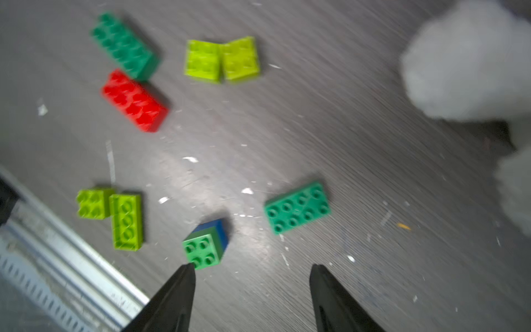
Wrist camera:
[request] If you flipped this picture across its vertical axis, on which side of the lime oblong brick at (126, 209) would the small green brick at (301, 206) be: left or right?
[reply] left
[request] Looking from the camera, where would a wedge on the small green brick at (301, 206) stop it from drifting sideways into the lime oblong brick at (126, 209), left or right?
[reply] left
